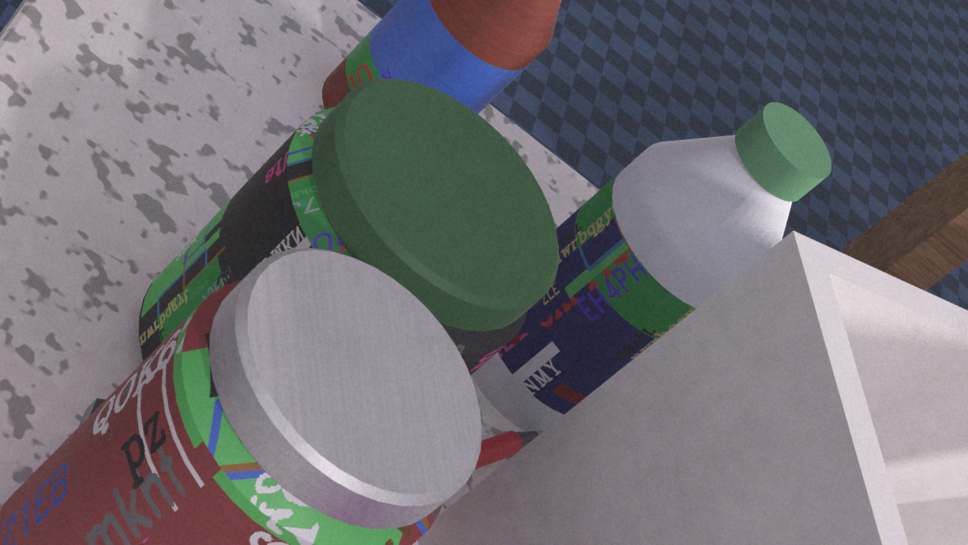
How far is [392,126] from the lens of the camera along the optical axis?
577 millimetres

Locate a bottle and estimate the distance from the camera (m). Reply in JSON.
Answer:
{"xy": [652, 257], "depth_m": 0.661}

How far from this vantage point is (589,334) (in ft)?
2.24

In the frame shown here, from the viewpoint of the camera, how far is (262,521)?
46.7 cm

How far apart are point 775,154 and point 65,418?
0.23 metres

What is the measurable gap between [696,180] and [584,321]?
0.06m

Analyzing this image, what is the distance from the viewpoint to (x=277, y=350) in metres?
0.47

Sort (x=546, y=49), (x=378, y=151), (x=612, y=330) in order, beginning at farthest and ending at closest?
(x=546, y=49)
(x=612, y=330)
(x=378, y=151)

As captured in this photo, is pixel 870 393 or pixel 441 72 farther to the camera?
pixel 441 72

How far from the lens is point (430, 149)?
58.3cm

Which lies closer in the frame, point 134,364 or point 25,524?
point 25,524

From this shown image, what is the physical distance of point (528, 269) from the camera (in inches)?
22.84

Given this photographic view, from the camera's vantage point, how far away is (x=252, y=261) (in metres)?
0.57

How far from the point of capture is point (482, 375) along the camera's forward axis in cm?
70.9

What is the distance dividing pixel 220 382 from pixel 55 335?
0.481ft

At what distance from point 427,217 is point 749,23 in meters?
2.68

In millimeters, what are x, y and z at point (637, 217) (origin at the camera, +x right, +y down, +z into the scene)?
(50, -18, 662)

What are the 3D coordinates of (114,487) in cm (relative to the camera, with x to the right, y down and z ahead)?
(-8.8, 5.1, 48.9)
